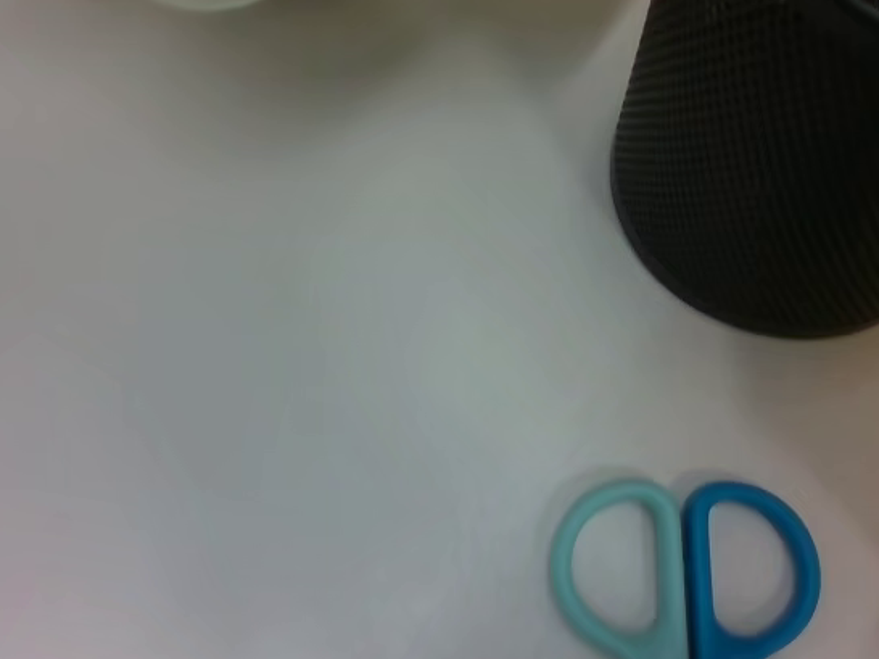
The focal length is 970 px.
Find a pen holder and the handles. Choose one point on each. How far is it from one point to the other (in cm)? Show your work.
Pen holder: at (794, 153), depth ≈ 15.0 cm
Handles: at (694, 579), depth ≈ 19.3 cm
Offset in the image plane ≈ 7.5 cm
Depth offset = 19.3 - 15.0 = 4.3 cm
Straight-line distance = sqrt(offset in the image plane^2 + depth offset^2) = sqrt(7.5^2 + 4.3^2) = 8.6 cm
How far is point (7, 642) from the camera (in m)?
0.195
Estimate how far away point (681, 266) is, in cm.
20.2
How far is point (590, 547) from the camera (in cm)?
19.8
